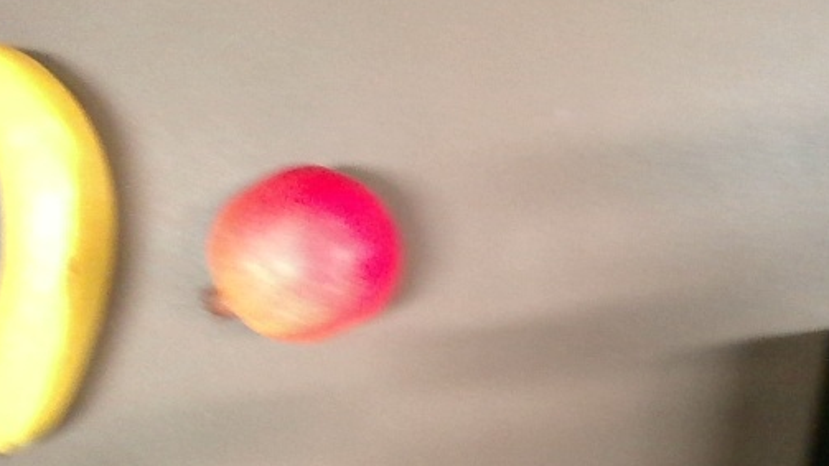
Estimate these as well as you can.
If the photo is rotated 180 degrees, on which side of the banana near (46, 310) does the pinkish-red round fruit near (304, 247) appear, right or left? left
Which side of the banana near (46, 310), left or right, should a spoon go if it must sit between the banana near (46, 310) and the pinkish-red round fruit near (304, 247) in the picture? right
